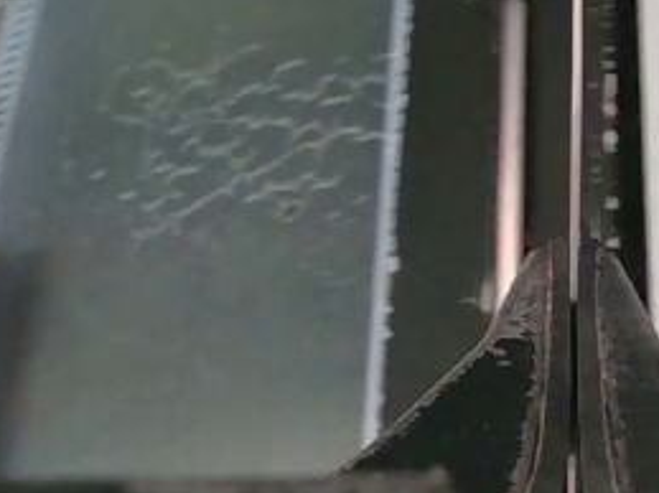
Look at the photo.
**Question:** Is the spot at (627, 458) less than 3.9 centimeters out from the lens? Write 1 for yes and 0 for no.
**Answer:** 0

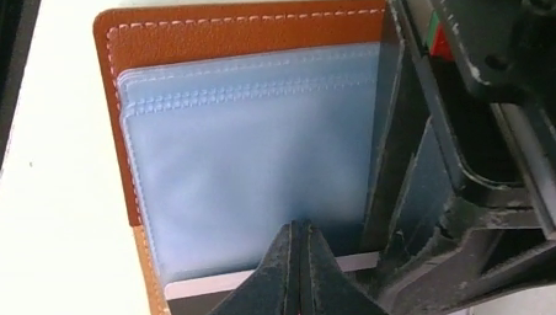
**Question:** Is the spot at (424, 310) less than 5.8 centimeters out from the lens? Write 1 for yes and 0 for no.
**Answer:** 0

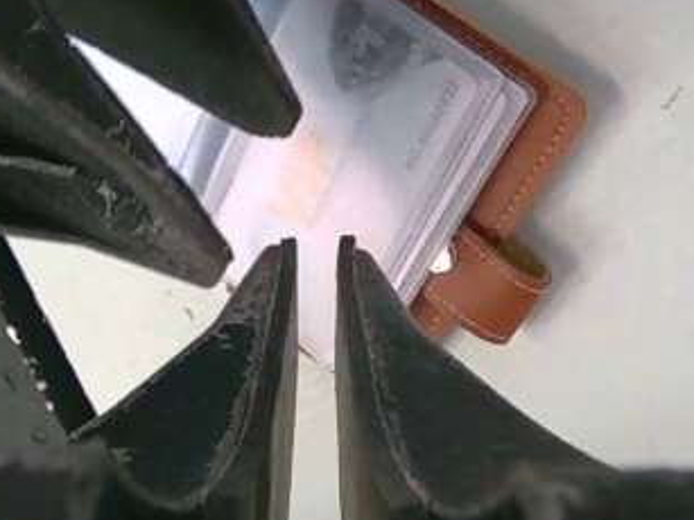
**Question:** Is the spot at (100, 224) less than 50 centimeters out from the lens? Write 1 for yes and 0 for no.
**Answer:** 1

